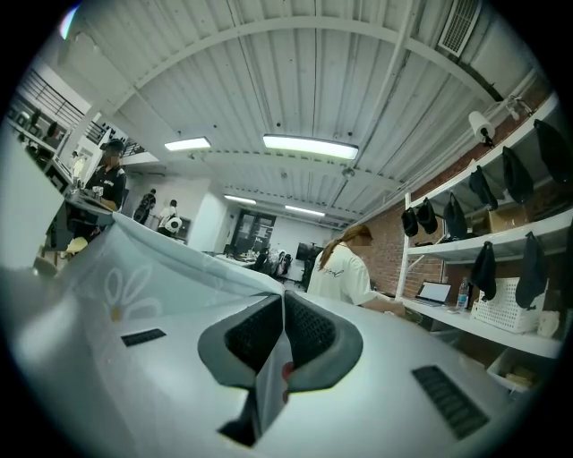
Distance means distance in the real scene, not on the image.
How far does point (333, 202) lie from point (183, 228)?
451.1 cm

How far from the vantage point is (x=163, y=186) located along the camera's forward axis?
13.116 ft

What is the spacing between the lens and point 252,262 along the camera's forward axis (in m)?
2.854

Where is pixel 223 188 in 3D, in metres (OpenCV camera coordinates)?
(-2.308, -1.381, 4.527)

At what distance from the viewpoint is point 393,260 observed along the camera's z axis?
1.877 m

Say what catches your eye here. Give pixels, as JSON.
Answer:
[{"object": "cloth", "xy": [153, 269]}]

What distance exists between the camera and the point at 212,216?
4396mm

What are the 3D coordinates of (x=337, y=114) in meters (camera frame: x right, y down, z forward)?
(0.600, -1.347, 1.304)

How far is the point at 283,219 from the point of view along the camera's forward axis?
4.852 meters

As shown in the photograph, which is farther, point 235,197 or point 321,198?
point 235,197

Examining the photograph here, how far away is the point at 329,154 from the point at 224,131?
1.854 metres

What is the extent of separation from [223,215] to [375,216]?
4939 mm

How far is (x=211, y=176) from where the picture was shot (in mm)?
3826

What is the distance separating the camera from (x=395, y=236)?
6.517 ft

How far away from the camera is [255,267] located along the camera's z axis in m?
2.605

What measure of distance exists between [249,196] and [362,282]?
14.345 feet

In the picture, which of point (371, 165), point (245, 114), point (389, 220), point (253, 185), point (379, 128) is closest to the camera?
point (379, 128)

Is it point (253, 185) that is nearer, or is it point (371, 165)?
point (371, 165)
